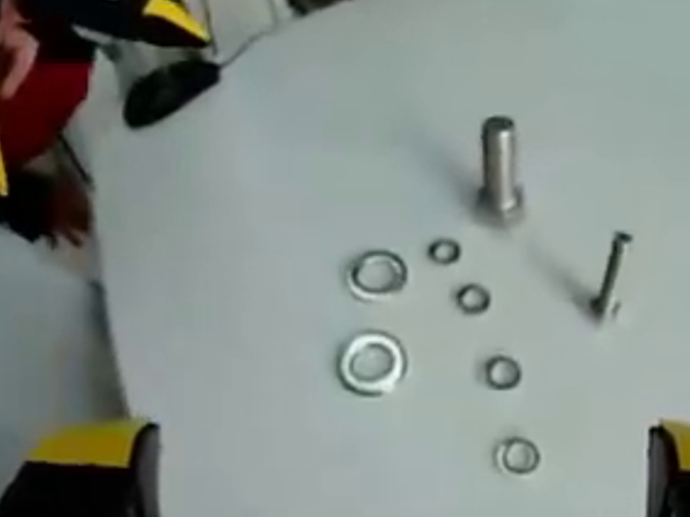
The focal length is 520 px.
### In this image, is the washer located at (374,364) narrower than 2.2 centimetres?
no

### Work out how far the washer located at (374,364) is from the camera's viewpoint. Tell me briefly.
Somewhere near 25.5 centimetres.

